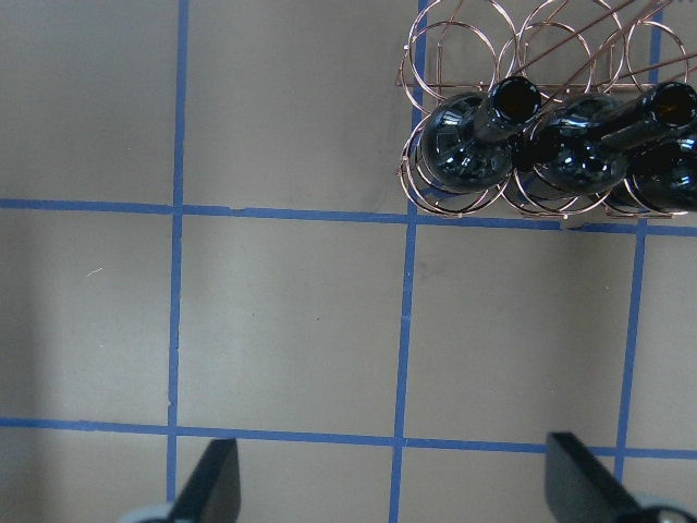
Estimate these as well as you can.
the bottles at pixel (467, 146) from gripper fingertips = 0.233 metres
